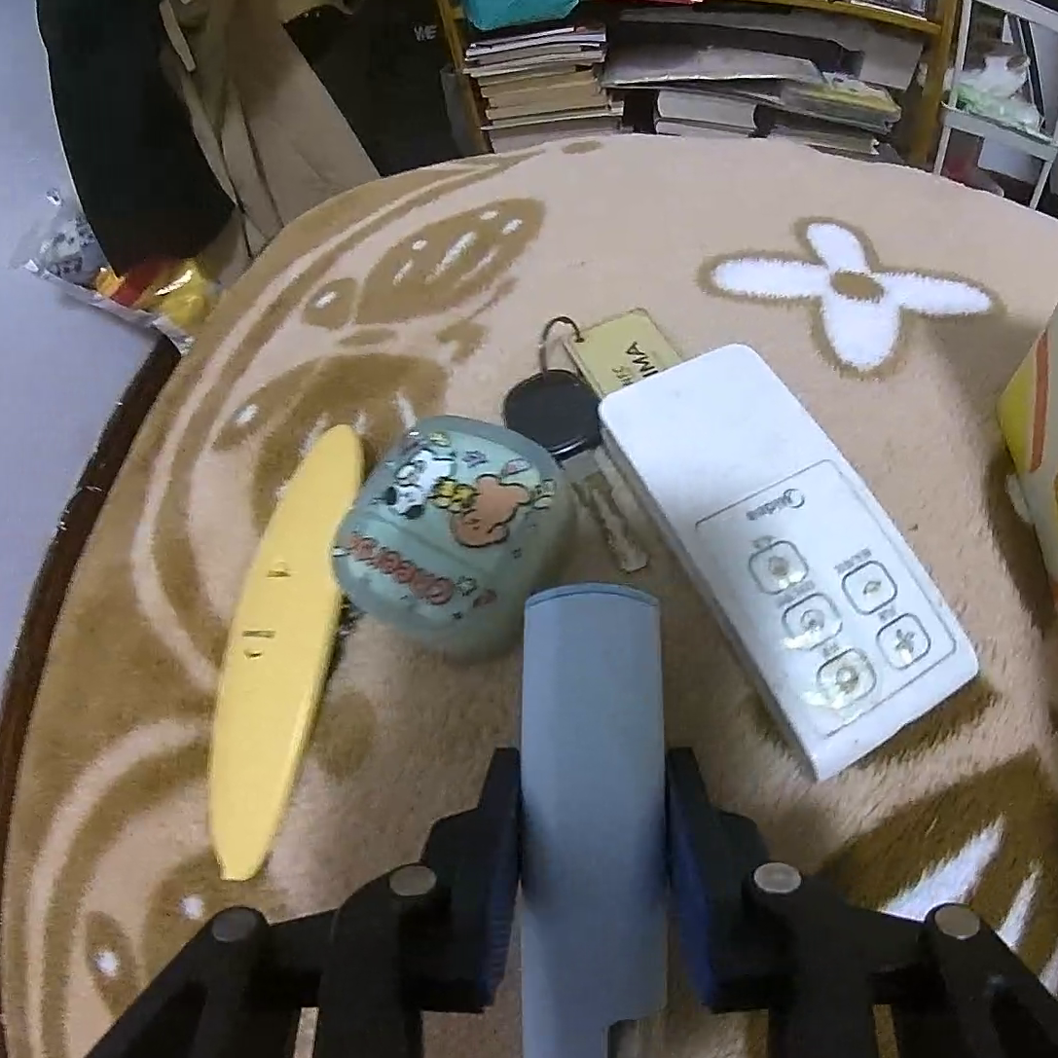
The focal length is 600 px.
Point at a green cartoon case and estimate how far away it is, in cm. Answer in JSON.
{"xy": [456, 536], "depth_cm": 13.6}
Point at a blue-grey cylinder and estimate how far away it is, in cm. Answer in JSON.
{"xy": [591, 715], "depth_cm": 10.7}
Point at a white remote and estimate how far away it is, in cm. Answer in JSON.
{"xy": [783, 552], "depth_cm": 13.3}
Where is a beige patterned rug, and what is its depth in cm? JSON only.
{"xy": [699, 231], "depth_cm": 20.7}
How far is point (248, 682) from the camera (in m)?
0.158
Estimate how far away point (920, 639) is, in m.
0.123
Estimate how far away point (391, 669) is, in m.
0.154
